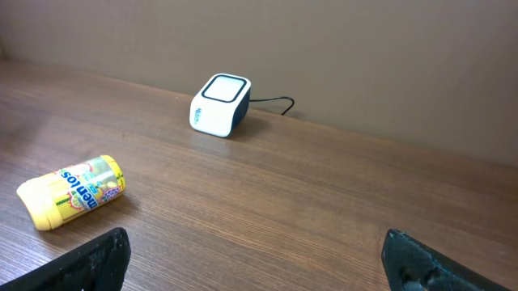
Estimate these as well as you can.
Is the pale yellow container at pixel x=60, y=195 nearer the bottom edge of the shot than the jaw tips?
no

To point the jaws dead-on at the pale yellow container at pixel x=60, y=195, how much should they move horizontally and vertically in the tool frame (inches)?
8.1 inches to the left and 3.6 inches down

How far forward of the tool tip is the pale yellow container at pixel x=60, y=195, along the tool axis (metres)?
0.153 metres

